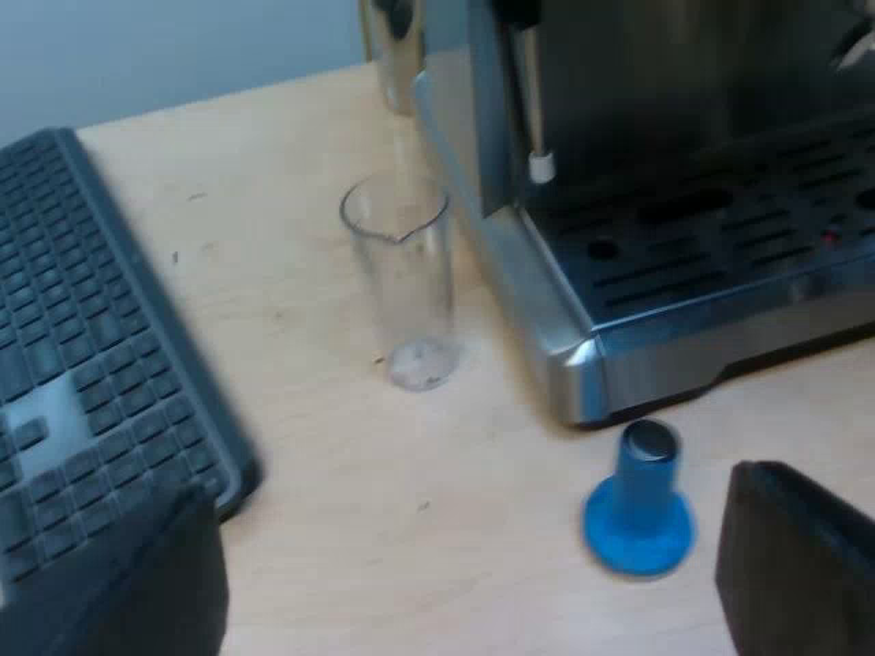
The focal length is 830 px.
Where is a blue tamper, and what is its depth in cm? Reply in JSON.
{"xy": [639, 500], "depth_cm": 35.1}
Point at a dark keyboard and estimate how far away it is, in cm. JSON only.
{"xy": [96, 356], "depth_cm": 48.7}
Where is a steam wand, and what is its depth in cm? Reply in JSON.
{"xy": [536, 110], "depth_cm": 43.0}
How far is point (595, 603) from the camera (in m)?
0.37
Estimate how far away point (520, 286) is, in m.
0.44
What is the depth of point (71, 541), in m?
0.40
